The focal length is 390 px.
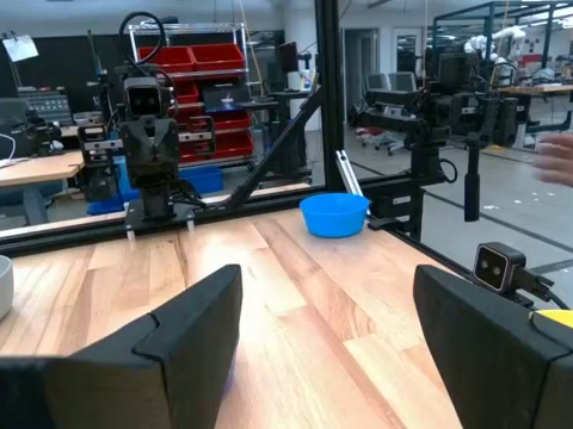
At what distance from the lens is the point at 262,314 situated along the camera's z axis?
1.475 ft

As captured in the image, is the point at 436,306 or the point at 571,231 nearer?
the point at 436,306

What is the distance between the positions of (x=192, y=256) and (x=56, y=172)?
67.13 inches

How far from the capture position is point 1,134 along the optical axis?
2456 mm

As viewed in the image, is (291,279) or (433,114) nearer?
(291,279)

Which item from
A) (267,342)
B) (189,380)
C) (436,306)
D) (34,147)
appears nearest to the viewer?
(189,380)

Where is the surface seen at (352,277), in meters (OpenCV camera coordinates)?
(0.089, 0.084, 0.515)

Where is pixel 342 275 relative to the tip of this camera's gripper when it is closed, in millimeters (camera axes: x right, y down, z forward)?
(63, 63, 412)

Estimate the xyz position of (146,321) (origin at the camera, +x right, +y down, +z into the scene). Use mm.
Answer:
(-26, 20, 73)

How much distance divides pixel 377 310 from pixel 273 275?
0.160m

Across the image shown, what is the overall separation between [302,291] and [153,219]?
1.255ft

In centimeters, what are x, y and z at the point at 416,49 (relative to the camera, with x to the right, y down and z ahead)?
(161.4, -205.6, 476.3)

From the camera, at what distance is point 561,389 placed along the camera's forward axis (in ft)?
0.178

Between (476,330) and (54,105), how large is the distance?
3945 millimetres

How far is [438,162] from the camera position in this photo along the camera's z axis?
2.916 ft

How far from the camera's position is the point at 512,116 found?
66.0 cm

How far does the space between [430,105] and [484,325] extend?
2.622 feet

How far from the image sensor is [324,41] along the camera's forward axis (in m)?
0.748

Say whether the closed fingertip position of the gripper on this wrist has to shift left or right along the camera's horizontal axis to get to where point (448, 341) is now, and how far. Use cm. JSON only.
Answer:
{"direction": "right", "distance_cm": 2.4}

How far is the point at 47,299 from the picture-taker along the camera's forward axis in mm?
525

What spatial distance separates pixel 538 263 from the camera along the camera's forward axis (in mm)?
2191

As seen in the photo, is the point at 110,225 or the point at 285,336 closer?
the point at 285,336

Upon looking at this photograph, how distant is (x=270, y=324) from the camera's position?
16.92 inches

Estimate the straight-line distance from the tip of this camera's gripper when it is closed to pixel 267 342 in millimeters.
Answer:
314

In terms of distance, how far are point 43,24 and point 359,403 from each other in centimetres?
462.4

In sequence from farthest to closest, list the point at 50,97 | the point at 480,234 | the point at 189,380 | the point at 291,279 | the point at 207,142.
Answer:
the point at 50,97 → the point at 480,234 → the point at 207,142 → the point at 291,279 → the point at 189,380

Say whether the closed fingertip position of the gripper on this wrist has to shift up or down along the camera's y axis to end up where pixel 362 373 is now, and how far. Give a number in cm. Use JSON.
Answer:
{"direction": "down", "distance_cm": 12.4}
